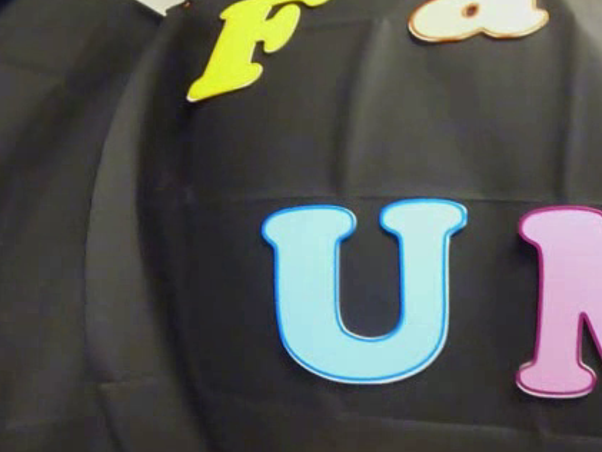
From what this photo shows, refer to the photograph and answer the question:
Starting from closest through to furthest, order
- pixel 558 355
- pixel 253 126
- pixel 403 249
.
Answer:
1. pixel 558 355
2. pixel 403 249
3. pixel 253 126

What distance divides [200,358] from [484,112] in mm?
722

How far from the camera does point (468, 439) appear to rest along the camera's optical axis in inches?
23.07

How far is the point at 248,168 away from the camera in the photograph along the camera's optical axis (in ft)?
2.928

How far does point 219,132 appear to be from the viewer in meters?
0.960

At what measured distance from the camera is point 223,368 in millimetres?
861

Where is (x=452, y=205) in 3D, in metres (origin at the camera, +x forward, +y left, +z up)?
(0.664, -0.224, 0.037)

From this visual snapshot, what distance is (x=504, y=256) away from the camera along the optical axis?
0.607m

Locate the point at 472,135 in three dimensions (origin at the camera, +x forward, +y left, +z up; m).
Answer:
(0.672, -0.248, 0.166)

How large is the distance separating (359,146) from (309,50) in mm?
301

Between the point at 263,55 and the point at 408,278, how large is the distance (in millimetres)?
646

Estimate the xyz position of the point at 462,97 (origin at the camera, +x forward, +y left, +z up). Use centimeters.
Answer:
(69.5, -23.3, 24.3)

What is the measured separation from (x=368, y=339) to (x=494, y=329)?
202 millimetres

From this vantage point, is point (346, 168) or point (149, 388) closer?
point (346, 168)

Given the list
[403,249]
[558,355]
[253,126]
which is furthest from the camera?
[253,126]

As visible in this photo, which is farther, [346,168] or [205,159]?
[205,159]

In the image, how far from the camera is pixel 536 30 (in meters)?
0.660

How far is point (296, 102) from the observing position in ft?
2.842

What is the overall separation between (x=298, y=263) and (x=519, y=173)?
1.288 ft

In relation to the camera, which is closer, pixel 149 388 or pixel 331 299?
pixel 331 299

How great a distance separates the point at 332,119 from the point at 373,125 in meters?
0.085

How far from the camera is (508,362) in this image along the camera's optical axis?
1.883 ft

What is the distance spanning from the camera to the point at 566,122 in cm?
59.6
